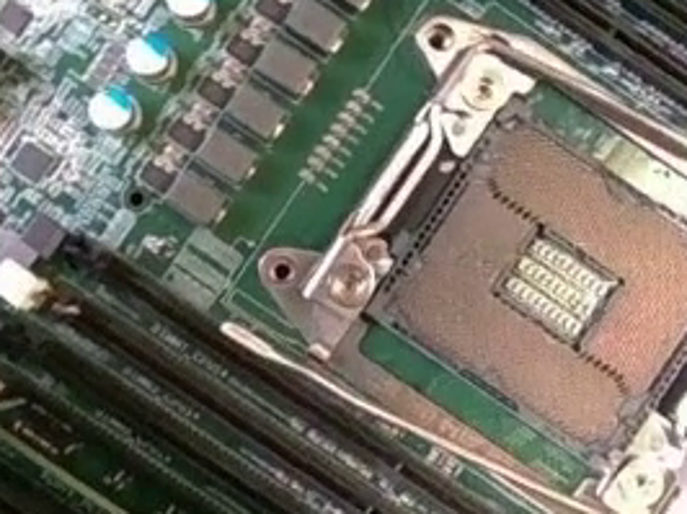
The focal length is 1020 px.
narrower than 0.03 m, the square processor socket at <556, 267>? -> No.
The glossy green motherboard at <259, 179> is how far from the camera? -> 20.3 cm.
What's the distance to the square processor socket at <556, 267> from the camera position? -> 20.4 cm.
